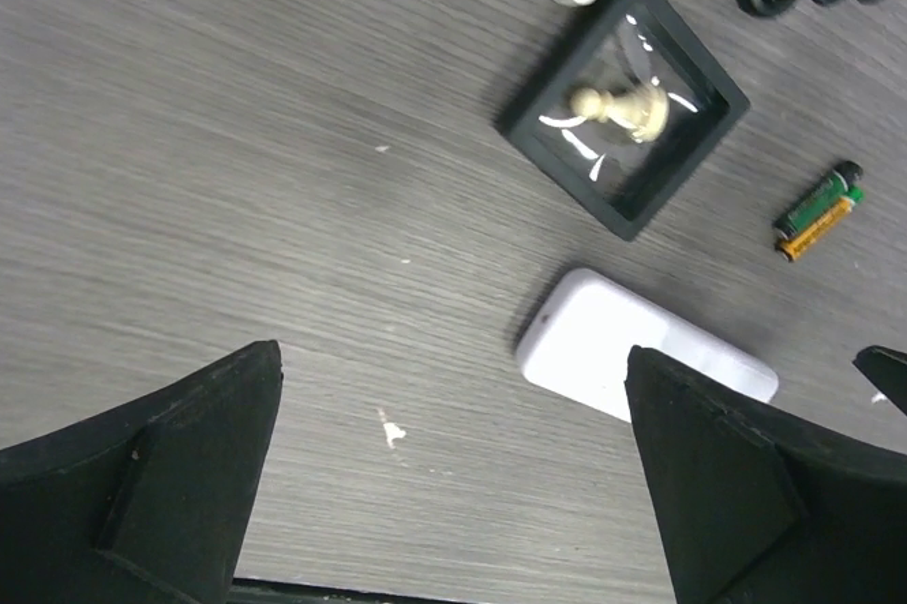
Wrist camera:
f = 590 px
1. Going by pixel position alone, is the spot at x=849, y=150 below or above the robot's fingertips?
The spot at x=849, y=150 appears above the robot's fingertips in the image.
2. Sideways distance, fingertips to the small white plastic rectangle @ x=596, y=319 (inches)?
I'd say 2.4in right.
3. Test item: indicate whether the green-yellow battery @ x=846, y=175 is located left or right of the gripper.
The answer is right.
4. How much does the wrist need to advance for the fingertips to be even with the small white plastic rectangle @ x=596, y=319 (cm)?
About 6.6cm, forward only.
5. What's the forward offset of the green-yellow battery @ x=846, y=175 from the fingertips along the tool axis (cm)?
12.1cm in the pointing direction.
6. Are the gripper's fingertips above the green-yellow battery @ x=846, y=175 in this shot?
No.
